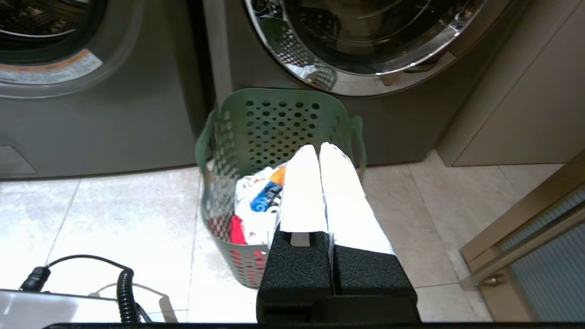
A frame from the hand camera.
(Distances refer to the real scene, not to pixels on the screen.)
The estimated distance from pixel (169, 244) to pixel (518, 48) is 98.4 cm.
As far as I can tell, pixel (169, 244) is 74.3 cm from the camera.
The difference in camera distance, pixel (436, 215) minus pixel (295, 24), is 30.3 cm.
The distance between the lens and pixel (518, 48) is 69.8 cm.
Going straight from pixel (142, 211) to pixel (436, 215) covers 83.9 cm.
